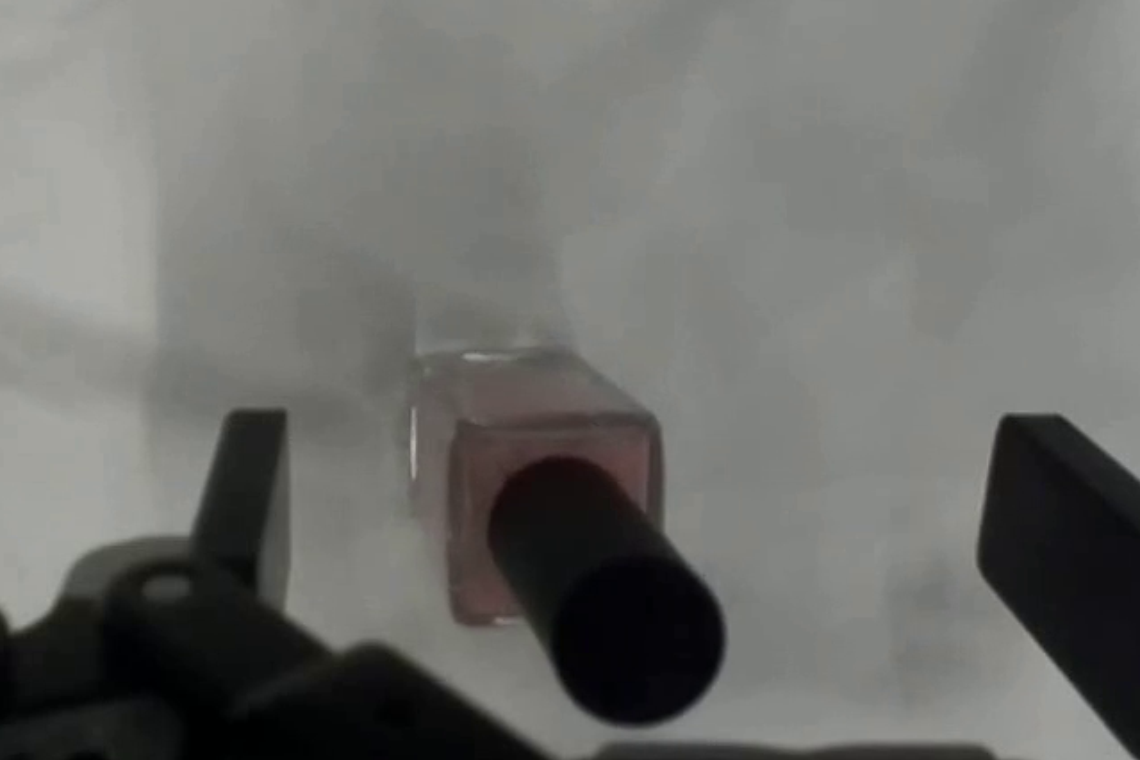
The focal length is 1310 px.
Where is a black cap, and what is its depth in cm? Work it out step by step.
Position in the image: (623, 612)
Opposite edges: (541, 639), (665, 539)
Apparent span = sqrt((665 - 541)^2 + (639 - 539)^2) = 159 px
Physical span: about 1.6 cm
Depth = focal length * physical span / apparent span = 1310 * 1.6 / 159 = 13.2 cm
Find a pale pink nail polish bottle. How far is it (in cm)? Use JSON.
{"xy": [520, 407], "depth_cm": 16.7}
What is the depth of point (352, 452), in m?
0.205
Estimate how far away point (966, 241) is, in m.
0.207
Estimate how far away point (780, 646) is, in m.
0.217
